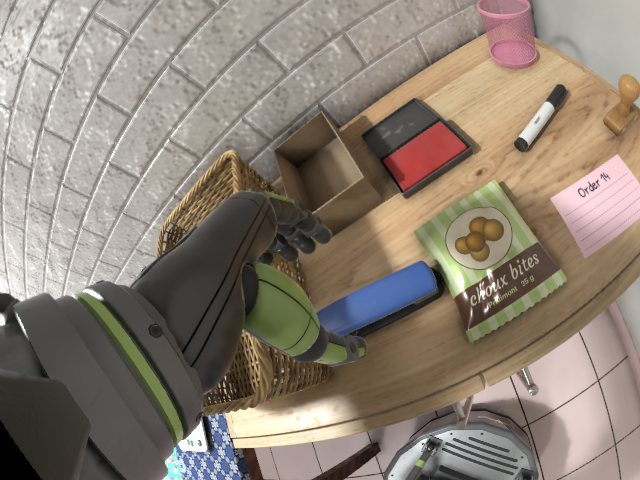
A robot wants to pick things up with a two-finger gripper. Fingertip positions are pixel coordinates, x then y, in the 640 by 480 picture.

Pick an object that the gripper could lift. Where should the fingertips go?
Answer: [[531, 112], [555, 125]]

